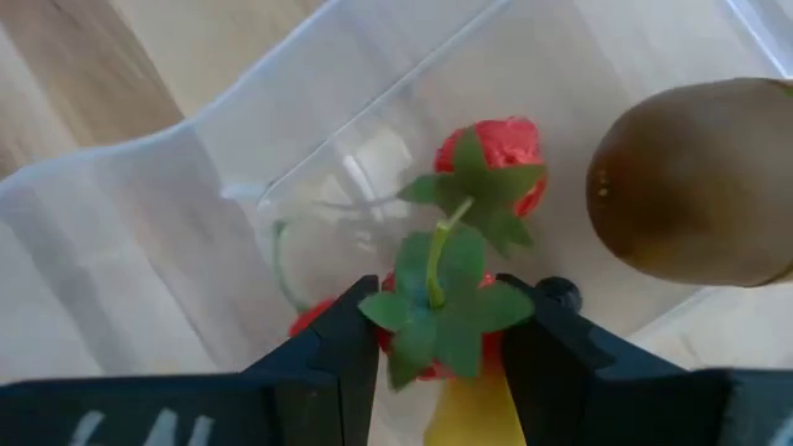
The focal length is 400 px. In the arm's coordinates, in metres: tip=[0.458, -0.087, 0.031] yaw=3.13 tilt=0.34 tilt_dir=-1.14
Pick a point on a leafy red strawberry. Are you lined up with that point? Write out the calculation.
Leafy red strawberry: pixel (436, 310)
Spot straight below the gripper: (442, 291)
Offset right in the picture ~ 0.000 m
Offset up in the picture ~ 0.001 m
Picture right, in the arm's axes = (cos(yaw), sin(yaw)) = (cos(3.13), sin(3.13)) = (-1.000, 0.012)
Picture up, in the arm's axes = (-sin(yaw), cos(yaw)) = (-0.012, -1.000)
Move = offset right * picture right + offset up * picture up = 0.000 * (-1.000, 0.012) + 0.001 * (-0.012, -1.000) = (0.000, -0.001) m
Goal = tip + move = (0.458, -0.087) + (0.000, -0.001) = (0.458, -0.088) m
Length of the move = sqrt(0.000**2 + (-0.001)**2) = 0.001 m
Lined up (within 0.02 m)? 0.001 < 0.02, so yes
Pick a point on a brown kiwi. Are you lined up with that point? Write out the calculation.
Brown kiwi: pixel (694, 180)
Spot straight below the gripper: (442, 291)
Offset right in the picture ~ 0.056 m
Offset up in the picture ~ 0.030 m
Picture right, in the arm's axes = (cos(yaw), sin(yaw)) = (cos(3.13), sin(3.13)) = (-1.000, 0.012)
Picture up, in the arm's axes = (-sin(yaw), cos(yaw)) = (-0.012, -1.000)
Move = offset right * picture right + offset up * picture up = 0.056 * (-1.000, 0.012) + 0.030 * (-0.012, -1.000) = (-0.056, -0.029) m
Goal = tip + move = (0.458, -0.087) + (-0.056, -0.029) = (0.402, -0.116) m
Length of the move = sqrt((-0.056)**2 + (-0.029)**2) = 0.063 m
Lined up (within 0.02 m)? 0.063 >= 0.02, so no
